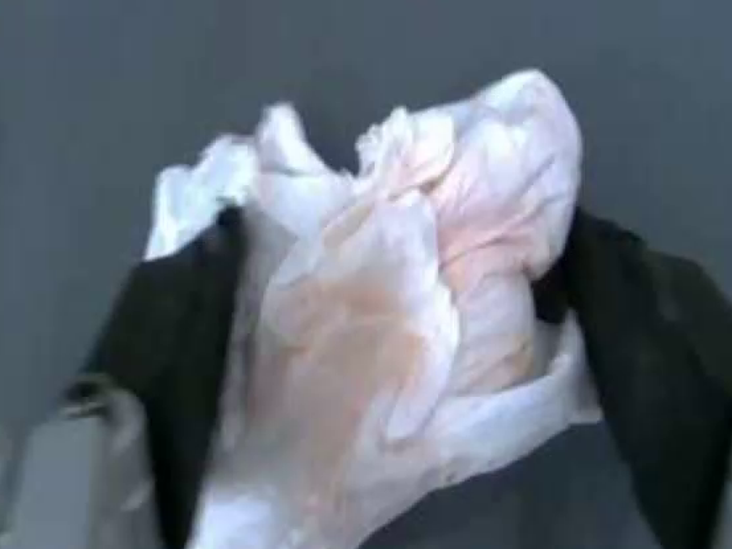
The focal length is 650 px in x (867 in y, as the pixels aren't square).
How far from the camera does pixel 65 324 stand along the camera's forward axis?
125 millimetres

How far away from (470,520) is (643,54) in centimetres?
8.6

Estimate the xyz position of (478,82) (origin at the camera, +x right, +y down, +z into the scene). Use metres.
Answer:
(0.025, -0.032, 0.141)

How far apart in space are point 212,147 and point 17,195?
0.043 meters

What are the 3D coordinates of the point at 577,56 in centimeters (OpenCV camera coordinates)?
(4.7, -3.6, 14.3)

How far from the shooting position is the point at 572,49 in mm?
144

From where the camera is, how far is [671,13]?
14.6 cm

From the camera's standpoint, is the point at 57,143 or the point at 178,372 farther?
the point at 57,143

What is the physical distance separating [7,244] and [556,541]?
0.116m

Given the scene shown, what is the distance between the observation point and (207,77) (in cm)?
14.2

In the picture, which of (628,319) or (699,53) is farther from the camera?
(699,53)

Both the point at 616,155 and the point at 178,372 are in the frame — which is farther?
the point at 616,155

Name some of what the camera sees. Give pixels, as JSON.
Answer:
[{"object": "tissue", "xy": [396, 311]}]

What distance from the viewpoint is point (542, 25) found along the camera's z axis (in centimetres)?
14.6

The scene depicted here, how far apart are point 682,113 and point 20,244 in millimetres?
141

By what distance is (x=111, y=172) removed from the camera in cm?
13.5

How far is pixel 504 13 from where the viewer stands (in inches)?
5.77

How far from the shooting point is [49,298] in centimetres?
12.7
